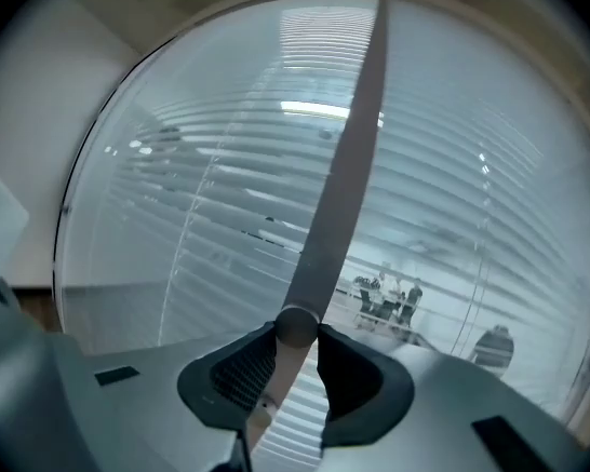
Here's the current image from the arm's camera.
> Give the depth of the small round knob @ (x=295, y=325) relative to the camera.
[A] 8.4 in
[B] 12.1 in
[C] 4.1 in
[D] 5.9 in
C
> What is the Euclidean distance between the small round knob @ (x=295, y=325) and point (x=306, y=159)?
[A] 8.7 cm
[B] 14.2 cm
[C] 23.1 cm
B
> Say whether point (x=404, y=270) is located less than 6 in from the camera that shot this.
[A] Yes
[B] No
A
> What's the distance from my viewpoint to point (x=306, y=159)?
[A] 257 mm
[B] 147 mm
B
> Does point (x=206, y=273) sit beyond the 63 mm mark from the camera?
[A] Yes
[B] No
A
